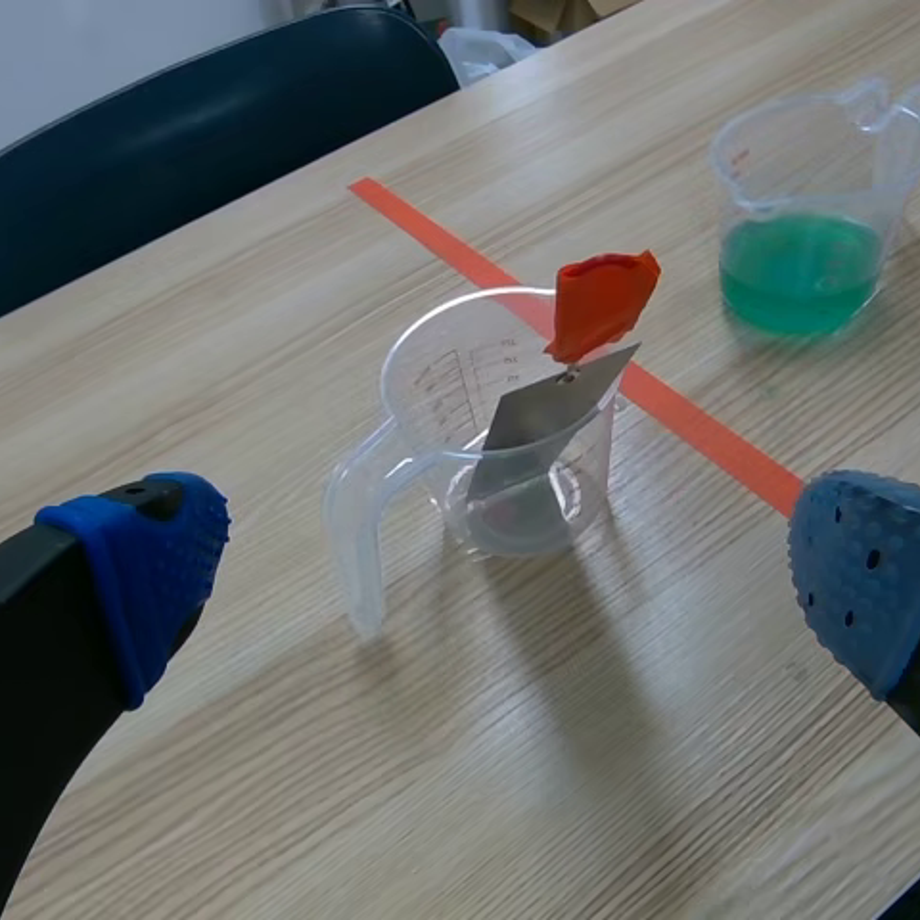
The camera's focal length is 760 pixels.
Q1. From where the camera stands, is the strip at pixel (503, 432) or the green cup at pixel (807, 202) closer?
A1. the strip

Q2. How long is the green cup at pixel (807, 202) from one end to the other? A rough figure will do.
A2. 12 cm

